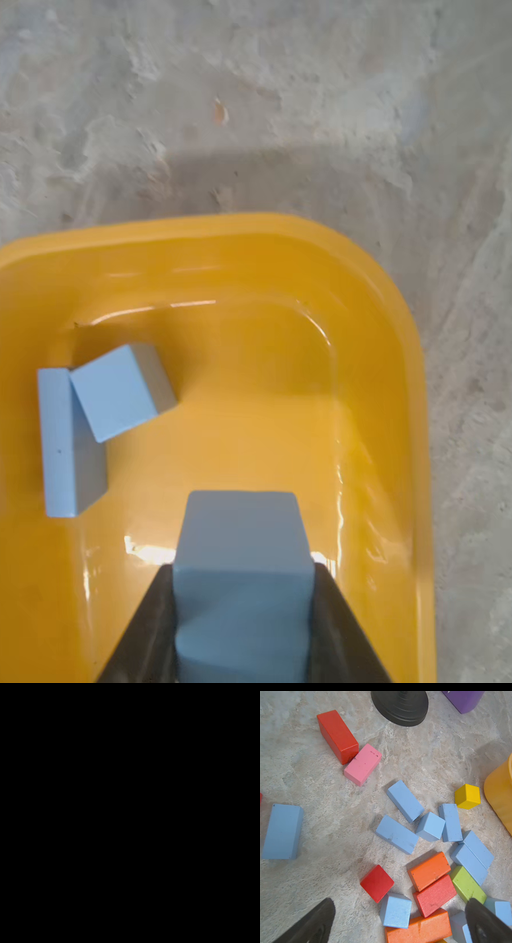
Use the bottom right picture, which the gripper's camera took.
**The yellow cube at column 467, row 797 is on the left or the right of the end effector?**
Right

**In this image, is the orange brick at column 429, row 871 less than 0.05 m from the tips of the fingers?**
Nope

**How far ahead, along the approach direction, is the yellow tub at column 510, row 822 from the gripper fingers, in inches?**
~6.4 in

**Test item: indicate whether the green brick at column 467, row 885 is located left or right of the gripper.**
Right

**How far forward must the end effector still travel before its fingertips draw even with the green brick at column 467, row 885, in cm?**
~8.4 cm

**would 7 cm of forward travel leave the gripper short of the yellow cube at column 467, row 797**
Yep

